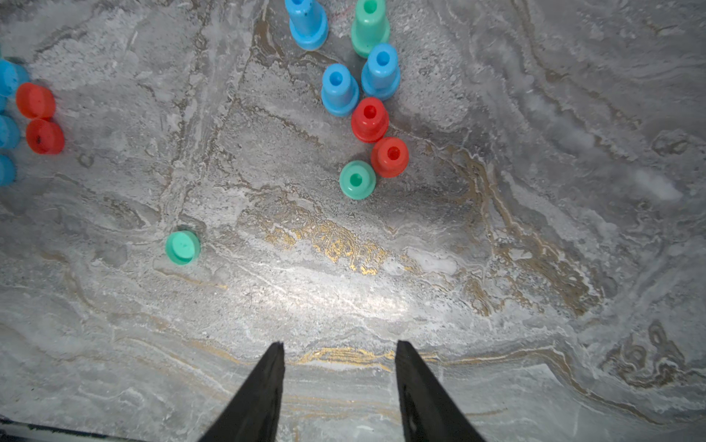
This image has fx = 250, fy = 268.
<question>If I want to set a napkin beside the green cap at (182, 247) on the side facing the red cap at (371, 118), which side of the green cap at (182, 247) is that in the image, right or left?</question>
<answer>right</answer>
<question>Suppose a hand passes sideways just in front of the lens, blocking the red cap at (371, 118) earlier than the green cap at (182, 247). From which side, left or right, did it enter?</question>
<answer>right</answer>
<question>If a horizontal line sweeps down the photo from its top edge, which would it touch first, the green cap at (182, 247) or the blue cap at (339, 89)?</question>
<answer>the blue cap</answer>
